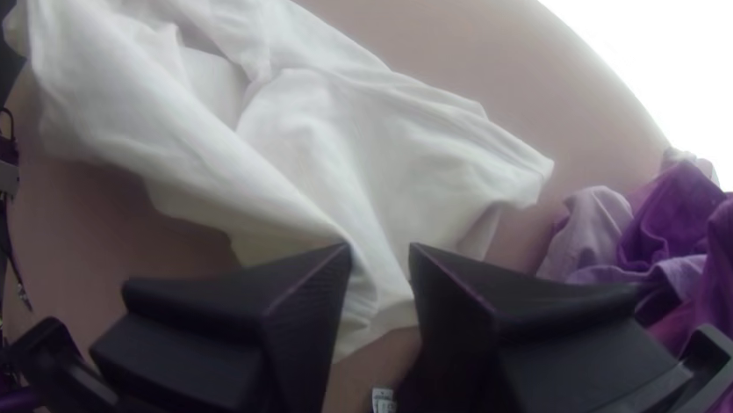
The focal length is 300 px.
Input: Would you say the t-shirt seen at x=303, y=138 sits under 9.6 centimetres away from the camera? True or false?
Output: False.
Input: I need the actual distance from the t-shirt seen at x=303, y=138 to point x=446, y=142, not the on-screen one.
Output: Approximately 9.6 centimetres.
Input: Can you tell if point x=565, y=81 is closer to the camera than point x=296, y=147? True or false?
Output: False.
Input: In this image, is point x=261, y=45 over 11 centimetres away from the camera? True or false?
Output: True.
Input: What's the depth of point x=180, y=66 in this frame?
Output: Approximately 18.7 centimetres.
